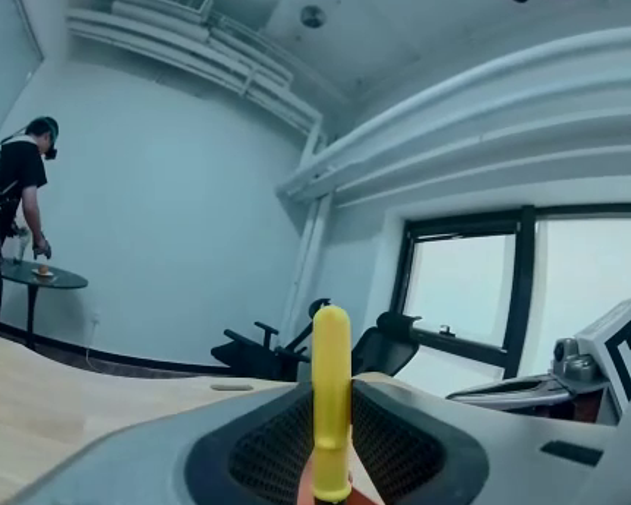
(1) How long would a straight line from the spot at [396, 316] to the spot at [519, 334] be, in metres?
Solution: about 0.71 m
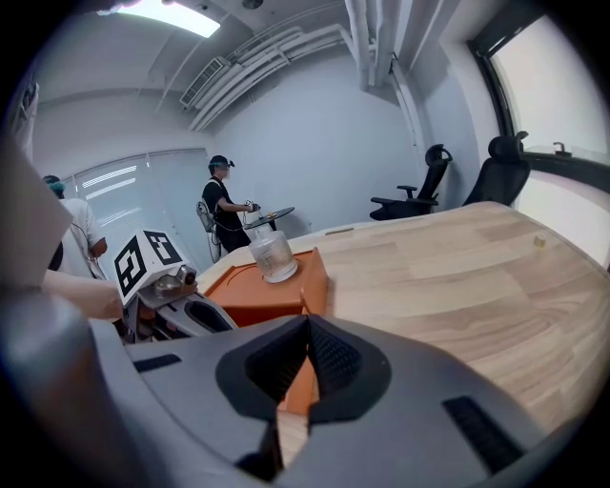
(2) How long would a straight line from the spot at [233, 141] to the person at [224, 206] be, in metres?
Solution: about 1.66 m
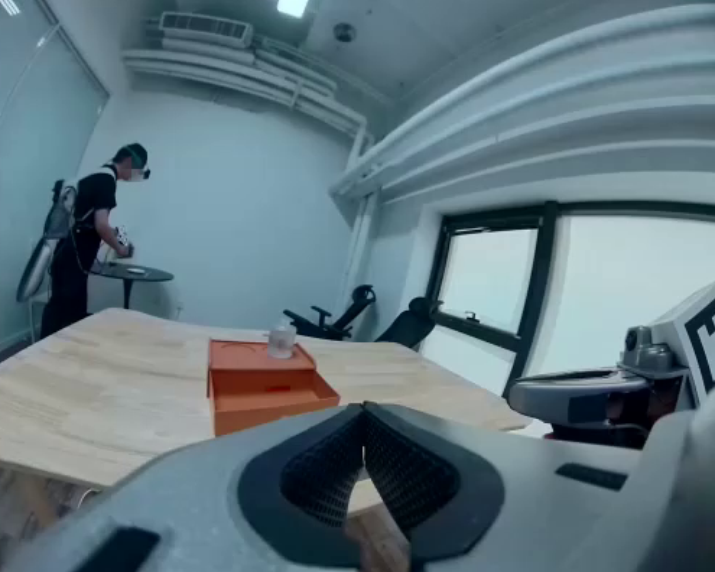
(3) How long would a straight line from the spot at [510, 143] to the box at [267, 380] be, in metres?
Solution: about 1.57 m
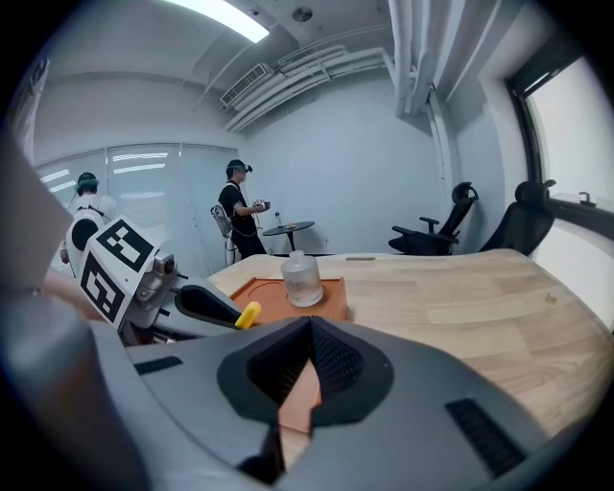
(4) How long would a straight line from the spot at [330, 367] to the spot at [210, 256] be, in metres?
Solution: about 2.48 m
